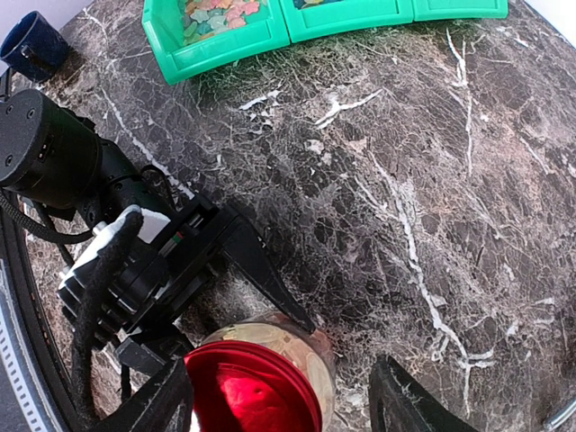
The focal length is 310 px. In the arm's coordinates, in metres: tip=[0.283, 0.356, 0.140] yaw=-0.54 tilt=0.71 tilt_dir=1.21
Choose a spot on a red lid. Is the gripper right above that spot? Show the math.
Red lid: pixel (248, 389)
Spot straight below the gripper: (280, 373)
Gap right in the image ≈ -0.010 m
Gap up in the image ≈ -0.006 m
Image right, in the arm's axes = (cos(yaw), sin(yaw)) = (cos(-0.54), sin(-0.54)) = (0.858, -0.514)
Image up, in the arm's axes = (-sin(yaw), cos(yaw)) = (0.514, 0.858)
Move = gap right × image right + gap up × image up = -0.010 × (0.858, -0.514) + (-0.006) × (0.514, 0.858) = (-0.012, 0.000) m
Target = tip + move = (0.283, 0.356) + (-0.012, 0.000) = (0.271, 0.356) m
Distance to move = √((-0.012)² + 0.000²) = 0.012 m
Lined up (within 0.02 m)? 0.012 < 0.02, so yes
